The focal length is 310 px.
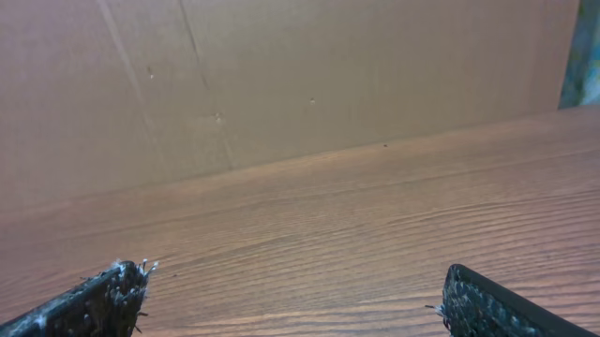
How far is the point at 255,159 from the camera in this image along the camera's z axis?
2.128 ft

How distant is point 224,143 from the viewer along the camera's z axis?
0.634 m

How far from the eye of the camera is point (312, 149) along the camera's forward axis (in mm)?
638

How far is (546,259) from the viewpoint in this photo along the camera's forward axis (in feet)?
0.978

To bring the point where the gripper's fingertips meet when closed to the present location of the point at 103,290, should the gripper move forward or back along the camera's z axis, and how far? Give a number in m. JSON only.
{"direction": "back", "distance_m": 0.021}

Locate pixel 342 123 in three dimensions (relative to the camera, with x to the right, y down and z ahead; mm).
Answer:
(91, -88, 614)

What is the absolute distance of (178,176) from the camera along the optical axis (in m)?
0.666

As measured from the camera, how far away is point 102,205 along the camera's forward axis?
0.629 metres

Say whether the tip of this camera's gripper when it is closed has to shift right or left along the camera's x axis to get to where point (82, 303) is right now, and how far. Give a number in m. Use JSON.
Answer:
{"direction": "left", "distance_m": 0.048}

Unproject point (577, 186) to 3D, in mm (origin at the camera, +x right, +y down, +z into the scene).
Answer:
(357, 25, 384)

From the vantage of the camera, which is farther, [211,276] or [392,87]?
[392,87]

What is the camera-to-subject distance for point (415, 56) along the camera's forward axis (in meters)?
0.559

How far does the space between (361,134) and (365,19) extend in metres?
0.214

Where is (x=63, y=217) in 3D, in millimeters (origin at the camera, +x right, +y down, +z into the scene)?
(-475, 103, 612)

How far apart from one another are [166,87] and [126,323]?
58.0 centimetres

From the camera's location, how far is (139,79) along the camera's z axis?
22.86 inches

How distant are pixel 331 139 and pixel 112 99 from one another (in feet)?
1.453

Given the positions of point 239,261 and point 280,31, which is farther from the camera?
point 280,31

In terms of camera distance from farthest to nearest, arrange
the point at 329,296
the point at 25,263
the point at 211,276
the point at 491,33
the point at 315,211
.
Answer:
the point at 491,33, the point at 25,263, the point at 315,211, the point at 211,276, the point at 329,296

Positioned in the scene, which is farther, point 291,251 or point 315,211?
point 315,211

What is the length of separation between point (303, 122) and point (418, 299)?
40.5 centimetres

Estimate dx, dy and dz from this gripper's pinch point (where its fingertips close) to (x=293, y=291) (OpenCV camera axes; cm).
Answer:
(-0.3, 10.0, 23.2)

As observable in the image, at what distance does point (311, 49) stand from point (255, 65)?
0.108 metres

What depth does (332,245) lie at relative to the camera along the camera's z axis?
37.9 centimetres

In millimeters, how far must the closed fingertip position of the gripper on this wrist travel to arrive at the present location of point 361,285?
247

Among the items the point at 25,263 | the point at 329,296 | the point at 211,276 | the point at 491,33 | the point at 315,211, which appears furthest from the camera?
the point at 491,33

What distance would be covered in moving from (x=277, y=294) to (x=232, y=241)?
12.7 cm
